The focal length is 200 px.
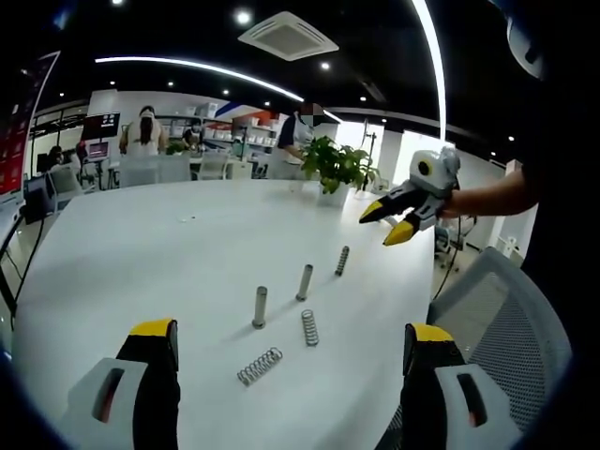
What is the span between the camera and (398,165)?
4.50 metres

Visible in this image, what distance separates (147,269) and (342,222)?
0.62m

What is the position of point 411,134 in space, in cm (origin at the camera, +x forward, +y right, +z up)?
(414.3, 304.4, 262.4)

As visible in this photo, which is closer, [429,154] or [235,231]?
[429,154]

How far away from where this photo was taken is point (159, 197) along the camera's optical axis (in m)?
0.65

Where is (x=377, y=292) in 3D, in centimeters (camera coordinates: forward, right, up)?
(33.0, 14.8, -10.8)

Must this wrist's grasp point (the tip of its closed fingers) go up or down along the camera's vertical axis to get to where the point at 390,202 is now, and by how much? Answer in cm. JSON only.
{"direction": "up", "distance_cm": 11.0}

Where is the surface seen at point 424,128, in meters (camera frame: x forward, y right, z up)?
(3.829, 3.320, 2.713)

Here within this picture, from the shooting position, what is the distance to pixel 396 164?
14.891ft

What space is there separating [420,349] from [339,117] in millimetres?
6302

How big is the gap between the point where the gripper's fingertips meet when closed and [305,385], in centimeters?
10.0

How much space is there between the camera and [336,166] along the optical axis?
2.833 ft

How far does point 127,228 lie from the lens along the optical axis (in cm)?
36.4

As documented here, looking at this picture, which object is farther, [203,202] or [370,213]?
[203,202]

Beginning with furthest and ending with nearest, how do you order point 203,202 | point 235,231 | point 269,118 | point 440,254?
1. point 269,118
2. point 440,254
3. point 203,202
4. point 235,231

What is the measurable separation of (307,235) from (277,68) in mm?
4488

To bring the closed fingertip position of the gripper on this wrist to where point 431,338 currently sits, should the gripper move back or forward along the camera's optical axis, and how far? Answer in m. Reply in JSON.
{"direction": "back", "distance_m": 0.044}

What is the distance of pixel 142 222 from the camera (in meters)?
0.41

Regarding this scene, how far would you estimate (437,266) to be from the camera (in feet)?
8.21

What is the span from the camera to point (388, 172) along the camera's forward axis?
470.7cm

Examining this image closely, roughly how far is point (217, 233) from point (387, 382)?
1.434 feet

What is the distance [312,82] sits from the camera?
369.4 centimetres

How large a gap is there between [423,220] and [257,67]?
4.77 metres

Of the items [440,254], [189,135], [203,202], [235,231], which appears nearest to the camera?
[235,231]

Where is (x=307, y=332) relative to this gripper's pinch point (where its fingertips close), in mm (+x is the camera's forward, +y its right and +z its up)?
(105, 9, -63)

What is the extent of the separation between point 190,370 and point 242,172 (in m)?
3.31

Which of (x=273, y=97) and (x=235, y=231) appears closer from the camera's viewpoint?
(x=235, y=231)
